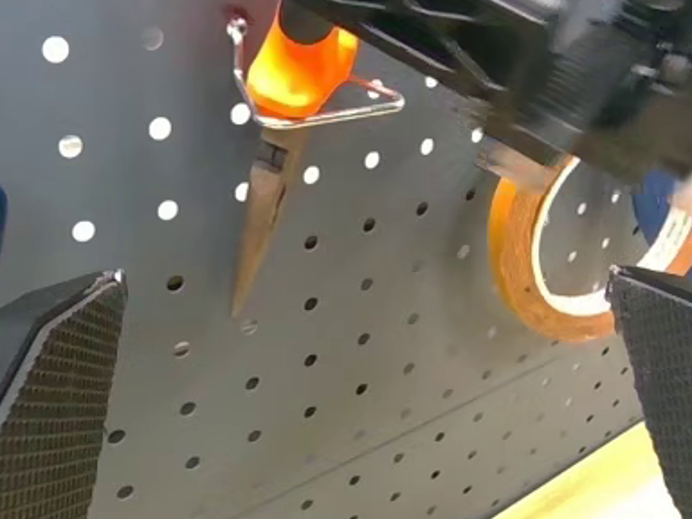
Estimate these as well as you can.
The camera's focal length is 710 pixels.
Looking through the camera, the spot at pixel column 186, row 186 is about 19.1 centimetres away.
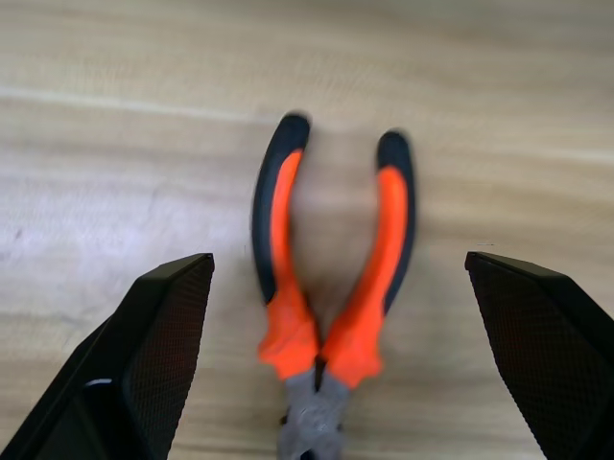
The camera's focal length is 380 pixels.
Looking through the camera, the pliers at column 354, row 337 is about 13.0 centimetres away.
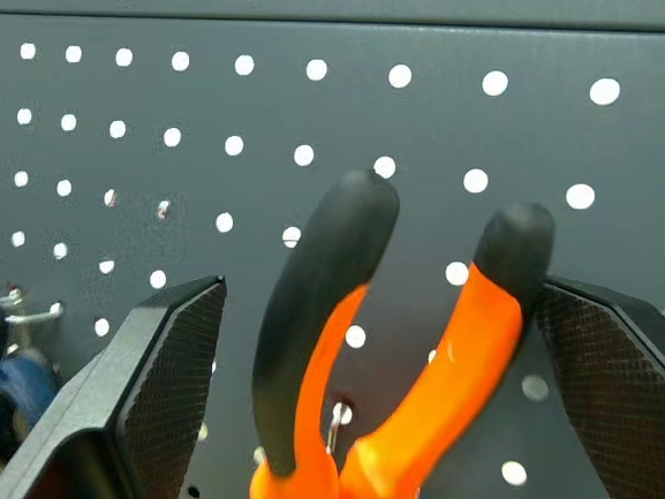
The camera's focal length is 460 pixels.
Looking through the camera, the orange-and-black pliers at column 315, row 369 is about 8.0 centimetres away.
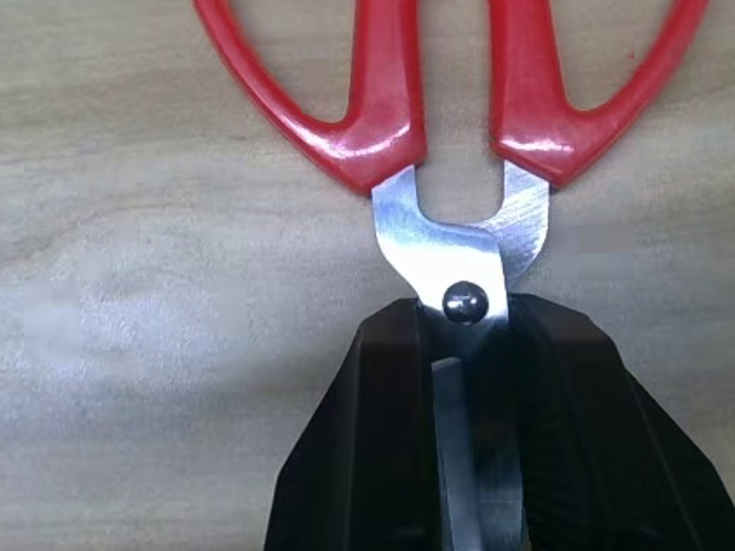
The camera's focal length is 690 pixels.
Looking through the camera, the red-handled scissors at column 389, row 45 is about 10.0 centimetres away.
